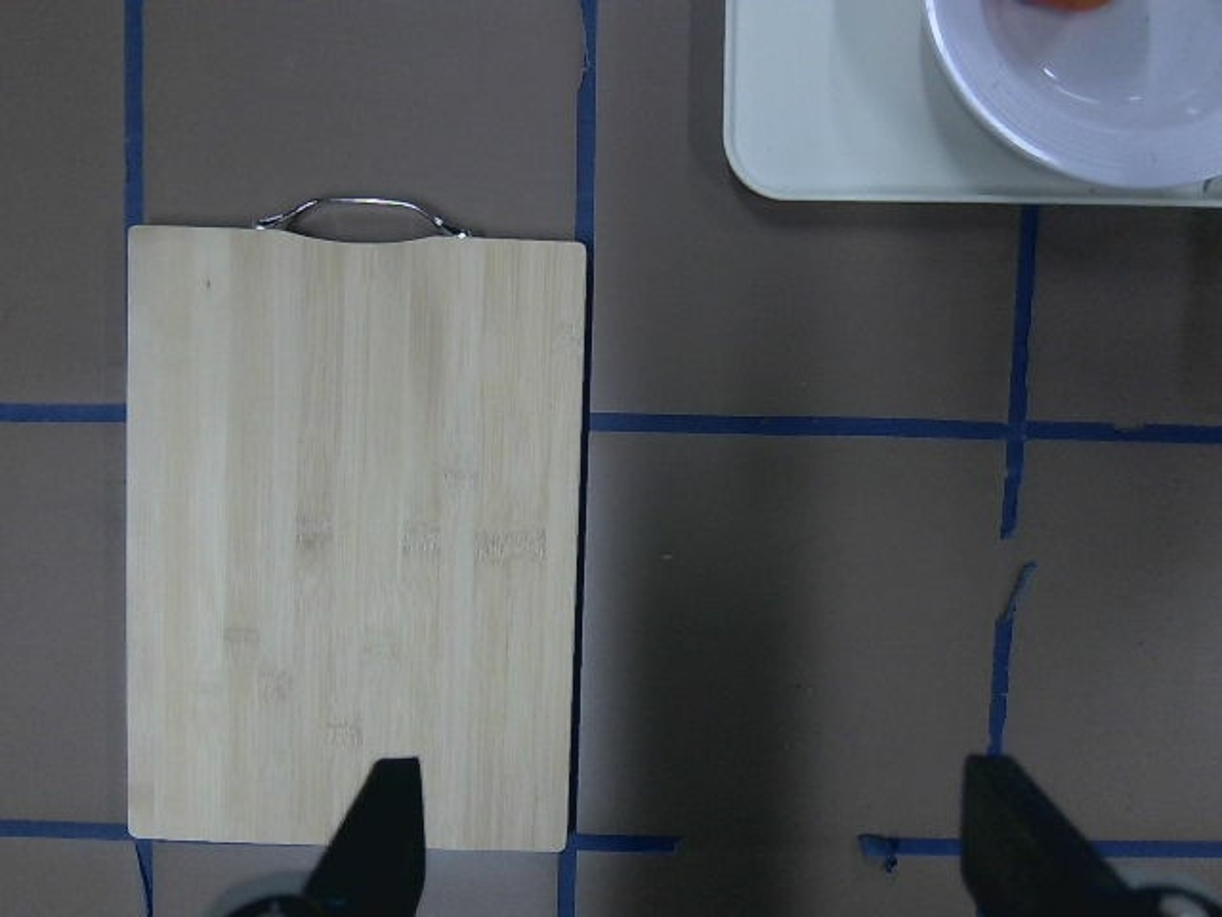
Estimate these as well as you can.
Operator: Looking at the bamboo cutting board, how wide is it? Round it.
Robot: 0.24 m
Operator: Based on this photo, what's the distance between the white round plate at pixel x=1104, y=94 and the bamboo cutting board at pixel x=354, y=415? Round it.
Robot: 0.43 m
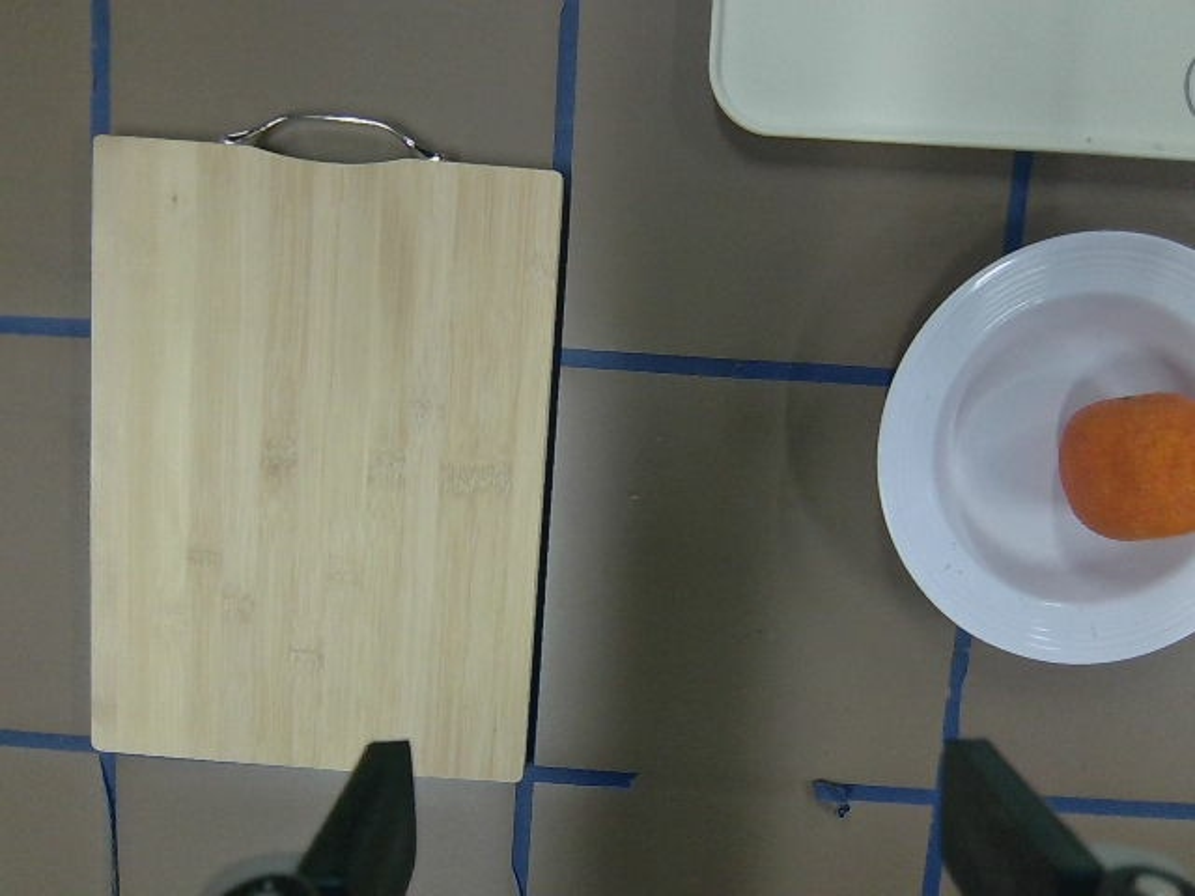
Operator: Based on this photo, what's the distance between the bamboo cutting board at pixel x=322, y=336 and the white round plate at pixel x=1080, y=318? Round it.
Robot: 0.39 m
